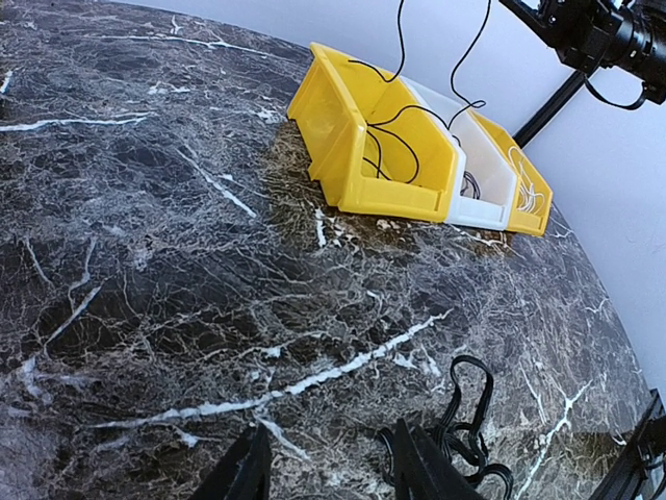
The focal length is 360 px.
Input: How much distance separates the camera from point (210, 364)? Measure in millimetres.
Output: 179
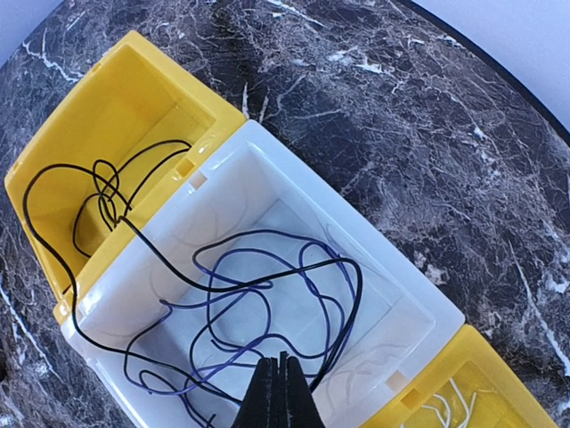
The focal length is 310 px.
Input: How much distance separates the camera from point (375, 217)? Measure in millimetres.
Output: 186
